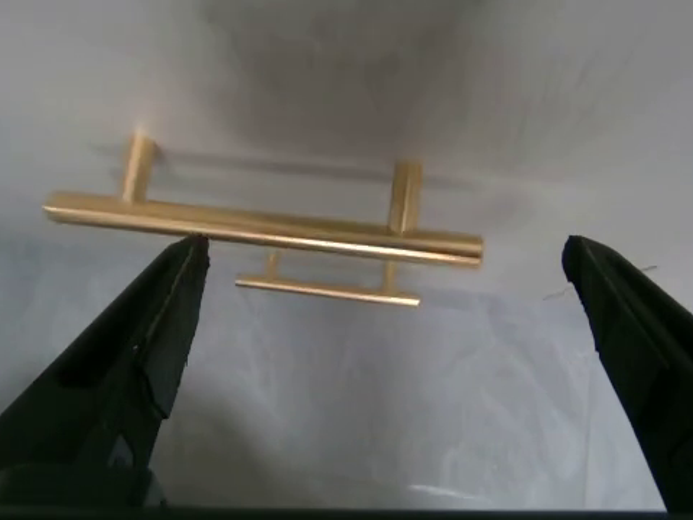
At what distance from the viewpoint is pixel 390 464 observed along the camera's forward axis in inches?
20.19

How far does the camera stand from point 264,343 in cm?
54.7

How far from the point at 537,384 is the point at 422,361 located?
128 millimetres

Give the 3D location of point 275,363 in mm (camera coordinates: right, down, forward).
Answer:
(-82, 118, 542)

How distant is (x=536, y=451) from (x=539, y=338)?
12.0 centimetres

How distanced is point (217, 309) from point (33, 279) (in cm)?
23.4

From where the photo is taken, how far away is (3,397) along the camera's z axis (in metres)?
0.57

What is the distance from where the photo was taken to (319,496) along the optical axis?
52.0 cm

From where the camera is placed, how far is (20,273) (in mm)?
584

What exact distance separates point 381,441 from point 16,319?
460 mm

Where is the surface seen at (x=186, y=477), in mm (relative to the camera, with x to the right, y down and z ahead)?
(-181, 246, 538)

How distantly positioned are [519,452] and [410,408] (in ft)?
0.41

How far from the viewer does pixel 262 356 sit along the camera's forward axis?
21.43 inches

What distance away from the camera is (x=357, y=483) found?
51.4cm

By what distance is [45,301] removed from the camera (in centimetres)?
57.7

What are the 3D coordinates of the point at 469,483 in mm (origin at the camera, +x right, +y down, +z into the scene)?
(132, 239, 503)

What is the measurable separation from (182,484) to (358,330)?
26.5cm

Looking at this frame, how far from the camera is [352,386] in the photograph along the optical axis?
0.53 m
